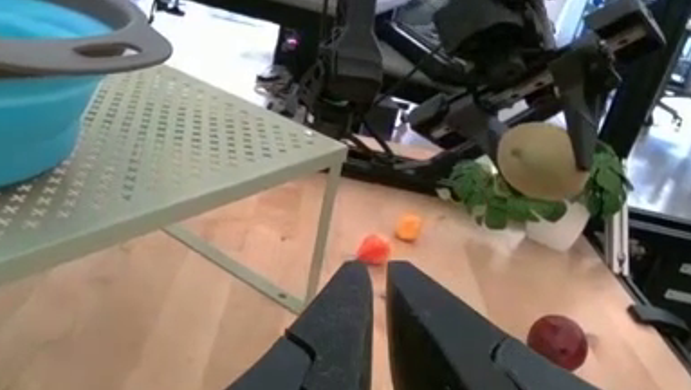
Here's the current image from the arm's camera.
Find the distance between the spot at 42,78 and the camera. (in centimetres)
21.6 cm from the camera.
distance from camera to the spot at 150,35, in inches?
I'd estimate 10.0 in.
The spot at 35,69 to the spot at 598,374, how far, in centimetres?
roughly 49.4 cm
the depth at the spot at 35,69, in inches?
It's 7.3 in away.
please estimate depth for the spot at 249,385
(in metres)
Estimated at 0.063 m.
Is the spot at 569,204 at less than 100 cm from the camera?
yes
